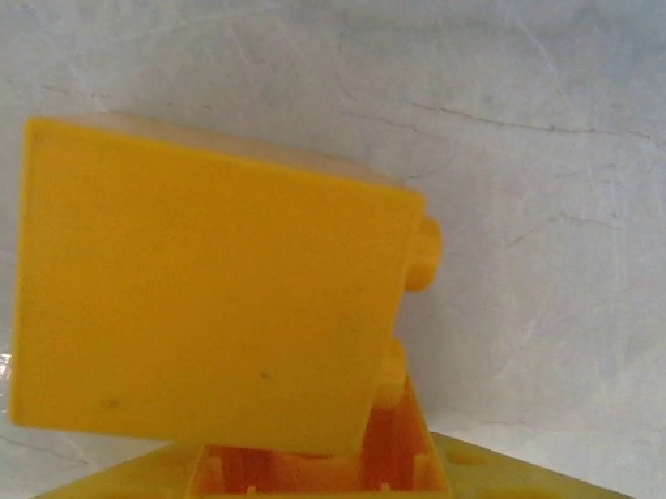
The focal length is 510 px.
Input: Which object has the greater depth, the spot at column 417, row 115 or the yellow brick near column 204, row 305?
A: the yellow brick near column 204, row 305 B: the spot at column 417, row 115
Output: B: the spot at column 417, row 115
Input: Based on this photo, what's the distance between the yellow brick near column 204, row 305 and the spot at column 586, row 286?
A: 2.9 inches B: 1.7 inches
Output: A: 2.9 inches
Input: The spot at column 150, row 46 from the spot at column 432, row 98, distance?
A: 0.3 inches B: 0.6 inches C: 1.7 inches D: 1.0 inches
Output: C: 1.7 inches
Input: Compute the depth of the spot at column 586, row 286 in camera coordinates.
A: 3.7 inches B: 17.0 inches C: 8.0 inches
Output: A: 3.7 inches
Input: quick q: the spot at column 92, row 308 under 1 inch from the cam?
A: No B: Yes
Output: A: No
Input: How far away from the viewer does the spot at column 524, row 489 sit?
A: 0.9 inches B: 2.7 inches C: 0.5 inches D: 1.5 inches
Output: B: 2.7 inches
